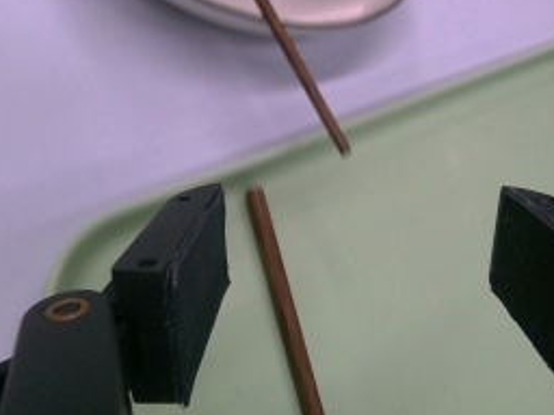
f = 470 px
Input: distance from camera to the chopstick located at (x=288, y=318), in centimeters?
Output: It's about 17.0 centimeters away.
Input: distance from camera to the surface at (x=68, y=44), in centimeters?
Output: It's about 19.3 centimeters away.
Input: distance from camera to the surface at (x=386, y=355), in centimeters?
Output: It's about 17.8 centimeters away.
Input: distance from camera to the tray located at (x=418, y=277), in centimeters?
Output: It's about 19.6 centimeters away.
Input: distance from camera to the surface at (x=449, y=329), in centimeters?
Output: It's about 19.1 centimeters away.
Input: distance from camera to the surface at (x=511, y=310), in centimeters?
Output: It's about 9.3 centimeters away.
